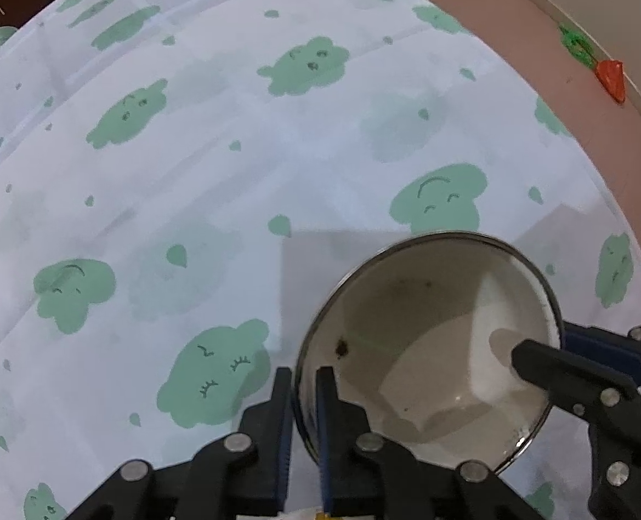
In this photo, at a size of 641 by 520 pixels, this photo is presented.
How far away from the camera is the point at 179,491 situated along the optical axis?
5.8 centimetres

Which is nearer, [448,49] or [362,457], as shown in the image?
[362,457]

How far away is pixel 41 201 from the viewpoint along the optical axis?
174mm

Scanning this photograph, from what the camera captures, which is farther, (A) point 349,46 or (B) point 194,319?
(A) point 349,46

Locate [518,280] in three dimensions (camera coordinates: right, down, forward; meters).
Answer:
(0.076, 0.006, 0.113)

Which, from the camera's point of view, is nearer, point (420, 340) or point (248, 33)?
point (420, 340)

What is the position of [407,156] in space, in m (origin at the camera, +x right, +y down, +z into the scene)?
(0.051, -0.062, 0.188)

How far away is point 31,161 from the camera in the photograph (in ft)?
0.59

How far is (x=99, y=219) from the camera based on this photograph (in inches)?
6.78

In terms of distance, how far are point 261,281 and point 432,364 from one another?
0.307 feet

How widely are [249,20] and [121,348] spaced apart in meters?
0.25

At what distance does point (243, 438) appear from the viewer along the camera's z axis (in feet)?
0.24

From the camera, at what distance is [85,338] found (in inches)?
6.14

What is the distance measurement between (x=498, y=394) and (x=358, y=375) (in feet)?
0.22

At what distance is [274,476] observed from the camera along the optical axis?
0.217ft

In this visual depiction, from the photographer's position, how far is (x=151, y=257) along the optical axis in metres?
0.17

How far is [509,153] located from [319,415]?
20.3cm

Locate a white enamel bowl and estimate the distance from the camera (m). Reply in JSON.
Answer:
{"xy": [430, 346], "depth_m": 0.148}
